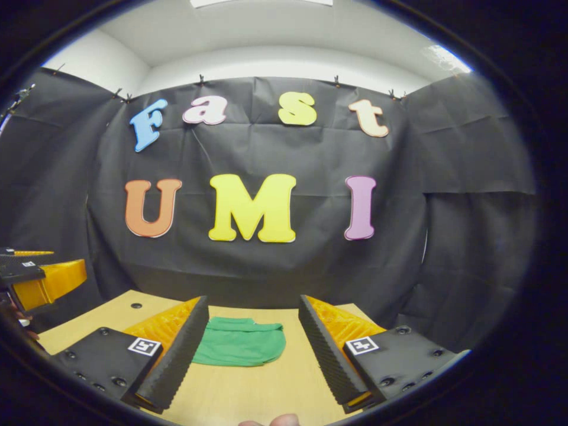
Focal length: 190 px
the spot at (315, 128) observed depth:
840mm
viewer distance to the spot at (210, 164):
748mm
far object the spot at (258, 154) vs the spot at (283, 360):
The spot at (258, 154)
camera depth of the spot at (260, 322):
609mm
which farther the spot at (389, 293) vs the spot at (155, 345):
The spot at (389, 293)
